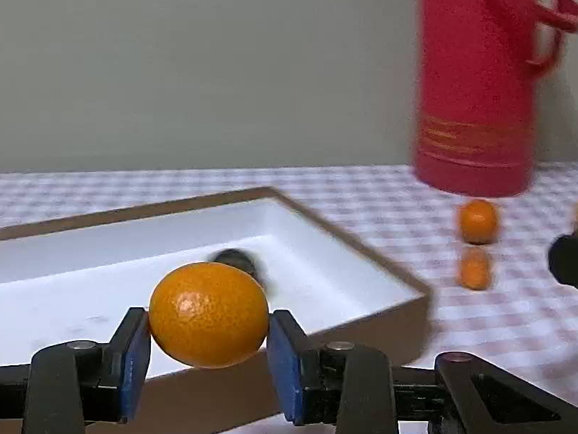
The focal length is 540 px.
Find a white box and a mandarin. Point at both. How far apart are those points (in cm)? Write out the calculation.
White box: pixel (360, 271), depth ≈ 34.5 cm
Mandarin: pixel (209, 314), depth ≈ 14.2 cm
Difference in the image plane ≈ 10.1 cm
Depth difference = 34.5 - 14.2 = 20.3 cm
Straight-line distance = sqrt(difference in the image plane^2 + depth difference^2) = sqrt(10.1^2 + 20.3^2) = 22.7 cm
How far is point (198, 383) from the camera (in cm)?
23.1
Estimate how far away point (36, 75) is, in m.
0.678
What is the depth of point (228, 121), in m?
0.682
